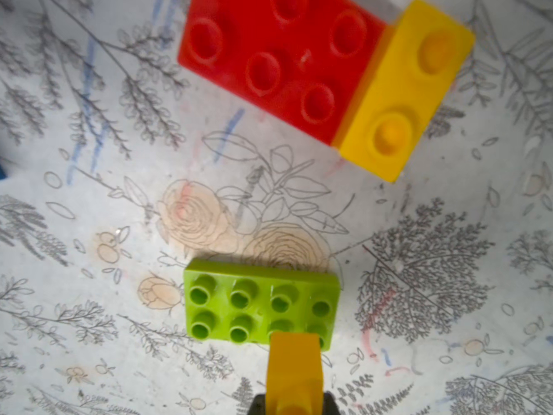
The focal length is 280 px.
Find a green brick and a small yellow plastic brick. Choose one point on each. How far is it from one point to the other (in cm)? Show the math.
Green brick: at (244, 302), depth ≈ 11.4 cm
Small yellow plastic brick: at (294, 380), depth ≈ 7.6 cm
Offset in the image plane ≈ 2.4 cm
Depth offset = 11.4 − 7.6 = 3.8 cm
Total distance = √(offset in the image plane² + depth offset²) = √(2.4² + 3.8²) = 4.5 cm
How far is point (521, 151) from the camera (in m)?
0.101
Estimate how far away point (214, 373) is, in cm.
14.4
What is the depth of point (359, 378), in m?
0.143
